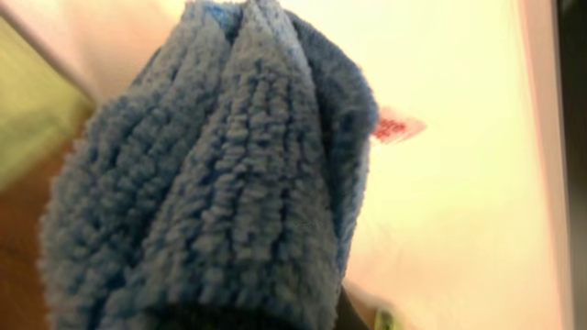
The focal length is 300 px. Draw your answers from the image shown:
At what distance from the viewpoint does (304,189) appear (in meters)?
0.07

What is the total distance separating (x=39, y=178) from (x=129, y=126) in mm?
246

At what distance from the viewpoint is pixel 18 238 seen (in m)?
0.23

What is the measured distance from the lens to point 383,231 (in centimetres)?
47.7

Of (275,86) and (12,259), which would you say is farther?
(12,259)

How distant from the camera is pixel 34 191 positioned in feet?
0.80

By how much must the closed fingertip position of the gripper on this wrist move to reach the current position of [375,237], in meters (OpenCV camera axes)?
(0.133, 0.087, 0.400)

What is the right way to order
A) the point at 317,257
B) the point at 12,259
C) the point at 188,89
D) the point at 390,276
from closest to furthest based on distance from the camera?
the point at 317,257 < the point at 188,89 < the point at 12,259 < the point at 390,276

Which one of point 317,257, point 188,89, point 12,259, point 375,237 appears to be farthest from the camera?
point 375,237

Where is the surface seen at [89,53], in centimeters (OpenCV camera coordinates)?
(-21.0, -11.4, 29.9)

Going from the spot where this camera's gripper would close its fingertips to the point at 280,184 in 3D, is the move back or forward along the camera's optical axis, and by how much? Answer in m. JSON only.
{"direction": "back", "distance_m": 0.027}

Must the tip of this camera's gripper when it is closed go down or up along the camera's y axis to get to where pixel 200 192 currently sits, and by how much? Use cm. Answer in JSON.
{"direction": "up", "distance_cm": 2.8}

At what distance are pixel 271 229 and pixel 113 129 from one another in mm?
48

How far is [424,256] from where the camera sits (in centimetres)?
51.0

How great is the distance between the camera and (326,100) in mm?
84

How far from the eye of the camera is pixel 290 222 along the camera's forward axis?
6.4cm

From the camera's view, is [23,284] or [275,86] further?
[23,284]

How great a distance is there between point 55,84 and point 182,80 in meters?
0.27

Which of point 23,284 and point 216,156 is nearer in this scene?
point 216,156

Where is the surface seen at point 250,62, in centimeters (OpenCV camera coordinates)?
(-1.3, -2.9, 8.5)

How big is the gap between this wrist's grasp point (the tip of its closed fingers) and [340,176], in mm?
37

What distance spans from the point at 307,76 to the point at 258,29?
0.02 m

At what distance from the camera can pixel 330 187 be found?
78mm

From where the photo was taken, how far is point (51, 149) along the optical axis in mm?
257

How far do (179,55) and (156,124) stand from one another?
0.087 ft

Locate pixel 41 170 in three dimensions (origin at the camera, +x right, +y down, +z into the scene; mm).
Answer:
(-217, 5, 251)

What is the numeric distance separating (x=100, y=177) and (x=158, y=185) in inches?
0.54
